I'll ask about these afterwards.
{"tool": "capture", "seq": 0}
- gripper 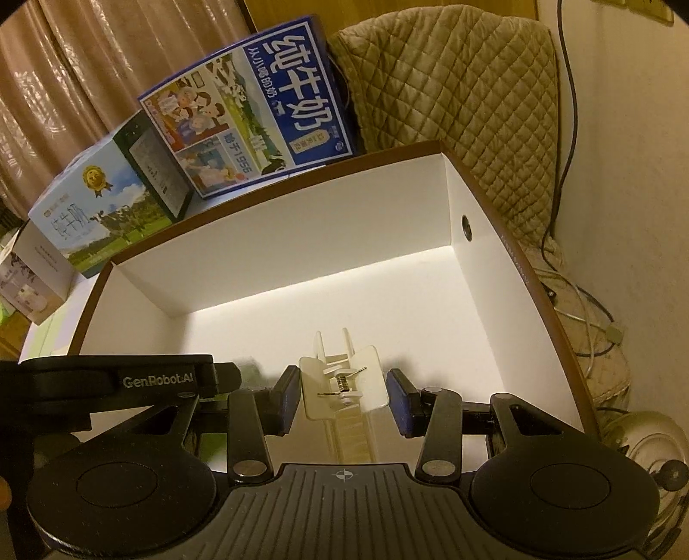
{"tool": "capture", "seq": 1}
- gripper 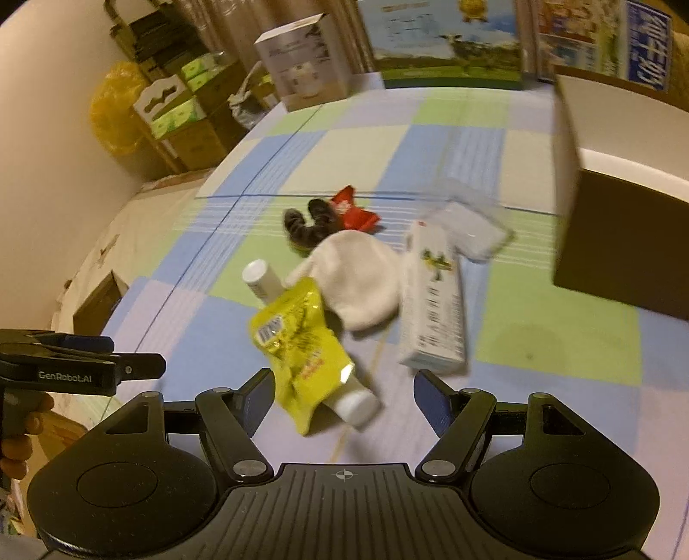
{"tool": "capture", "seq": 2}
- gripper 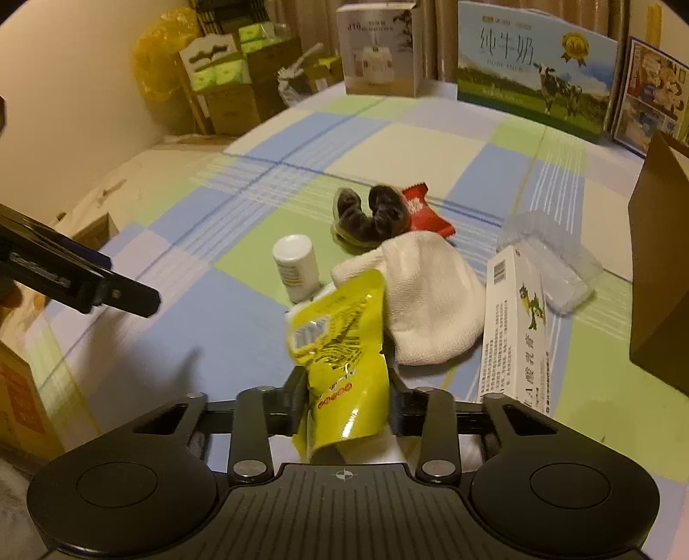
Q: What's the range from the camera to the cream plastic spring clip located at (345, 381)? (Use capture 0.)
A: 14.9 cm
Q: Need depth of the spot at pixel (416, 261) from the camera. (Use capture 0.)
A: 30.2 cm
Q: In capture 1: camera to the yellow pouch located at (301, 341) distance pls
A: 23.8 cm
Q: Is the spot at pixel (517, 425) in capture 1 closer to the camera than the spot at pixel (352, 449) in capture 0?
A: yes
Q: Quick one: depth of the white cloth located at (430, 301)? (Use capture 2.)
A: 18.2 cm
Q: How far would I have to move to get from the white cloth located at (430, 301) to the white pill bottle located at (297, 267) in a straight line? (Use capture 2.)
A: 8.5 cm
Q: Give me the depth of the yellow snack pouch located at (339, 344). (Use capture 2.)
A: 14.1 cm
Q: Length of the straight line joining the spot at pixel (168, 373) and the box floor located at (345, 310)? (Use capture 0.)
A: 19.5 cm
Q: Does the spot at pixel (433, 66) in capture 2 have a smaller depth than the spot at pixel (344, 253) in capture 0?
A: no
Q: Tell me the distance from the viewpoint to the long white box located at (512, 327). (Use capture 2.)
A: 16.0 cm
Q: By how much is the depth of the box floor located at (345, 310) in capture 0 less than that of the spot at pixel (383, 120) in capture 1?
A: 17.1 cm
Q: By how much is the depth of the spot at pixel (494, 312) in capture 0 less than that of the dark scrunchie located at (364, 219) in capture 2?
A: 3.9 cm
